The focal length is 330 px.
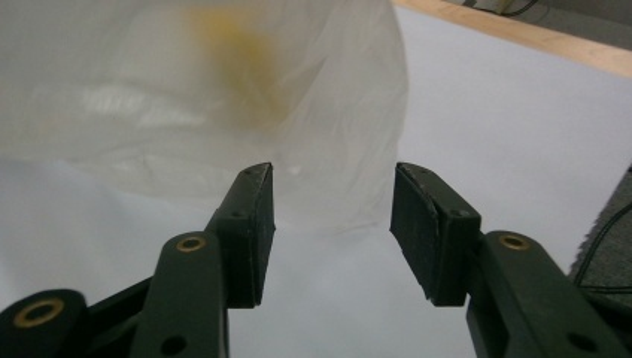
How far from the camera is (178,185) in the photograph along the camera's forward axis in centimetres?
28.6

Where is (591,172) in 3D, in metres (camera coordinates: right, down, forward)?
(0.199, -0.005, 0.232)

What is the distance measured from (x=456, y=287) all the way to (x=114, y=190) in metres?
0.311

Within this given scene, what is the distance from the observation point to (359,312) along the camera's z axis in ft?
0.675

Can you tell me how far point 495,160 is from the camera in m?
0.249

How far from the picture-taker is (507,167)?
0.244 metres

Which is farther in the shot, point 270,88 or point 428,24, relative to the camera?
point 428,24

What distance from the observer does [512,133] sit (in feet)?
0.855

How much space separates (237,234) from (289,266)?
0.539ft

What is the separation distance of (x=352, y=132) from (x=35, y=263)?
287 millimetres

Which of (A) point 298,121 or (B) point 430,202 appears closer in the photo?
(B) point 430,202

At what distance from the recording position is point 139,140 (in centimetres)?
32.7

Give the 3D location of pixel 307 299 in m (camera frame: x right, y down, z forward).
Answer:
(-0.005, 0.080, 0.216)

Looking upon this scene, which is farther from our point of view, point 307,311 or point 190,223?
point 190,223

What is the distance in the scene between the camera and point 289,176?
26.8cm

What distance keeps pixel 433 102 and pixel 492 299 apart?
0.253 metres

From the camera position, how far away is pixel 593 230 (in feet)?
0.700

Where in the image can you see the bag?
(194,97)
